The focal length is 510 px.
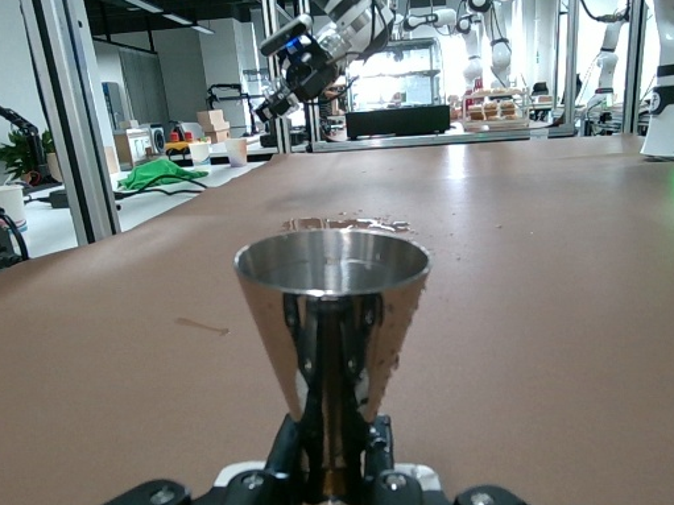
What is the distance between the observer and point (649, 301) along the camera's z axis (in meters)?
0.366

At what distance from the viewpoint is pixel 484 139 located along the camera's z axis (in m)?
2.274

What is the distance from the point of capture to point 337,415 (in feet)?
0.386

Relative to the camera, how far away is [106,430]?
0.899ft

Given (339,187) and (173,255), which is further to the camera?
(339,187)

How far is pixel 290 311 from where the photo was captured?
10.7 cm

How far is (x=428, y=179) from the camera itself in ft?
3.361

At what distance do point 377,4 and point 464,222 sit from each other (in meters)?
0.484

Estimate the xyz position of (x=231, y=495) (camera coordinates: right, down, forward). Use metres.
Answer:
(-0.024, 0.054, 0.114)

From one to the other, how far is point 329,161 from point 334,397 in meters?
1.436

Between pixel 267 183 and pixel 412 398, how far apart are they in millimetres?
922

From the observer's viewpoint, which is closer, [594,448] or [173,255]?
[594,448]

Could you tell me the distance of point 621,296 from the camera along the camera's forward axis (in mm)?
379

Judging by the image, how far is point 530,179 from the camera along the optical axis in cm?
92.5

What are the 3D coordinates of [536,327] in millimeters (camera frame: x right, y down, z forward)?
(137, 52, 343)

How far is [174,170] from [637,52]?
58.10 inches

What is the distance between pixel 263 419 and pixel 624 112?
180.0 centimetres

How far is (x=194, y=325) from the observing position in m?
0.401

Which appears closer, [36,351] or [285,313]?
[285,313]

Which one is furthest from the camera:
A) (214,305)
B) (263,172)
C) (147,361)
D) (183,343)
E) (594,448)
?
(263,172)

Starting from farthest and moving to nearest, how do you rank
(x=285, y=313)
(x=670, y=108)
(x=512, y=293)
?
(x=670, y=108) → (x=512, y=293) → (x=285, y=313)

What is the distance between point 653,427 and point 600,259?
0.882 ft

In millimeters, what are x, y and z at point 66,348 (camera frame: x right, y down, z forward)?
(-197, 71, 382)
